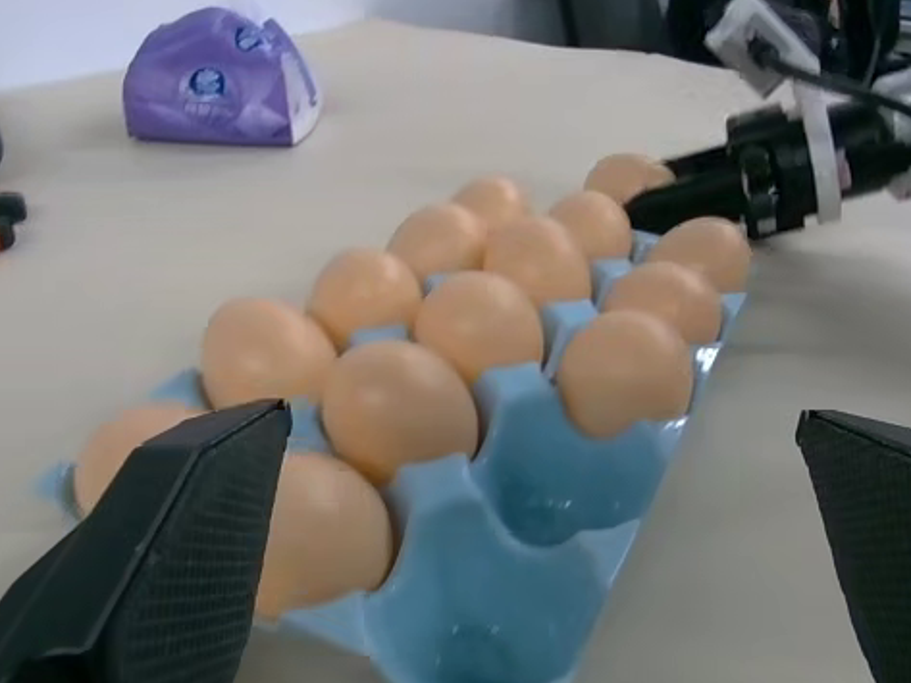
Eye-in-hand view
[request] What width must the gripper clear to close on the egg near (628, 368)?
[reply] Around 1.6 inches
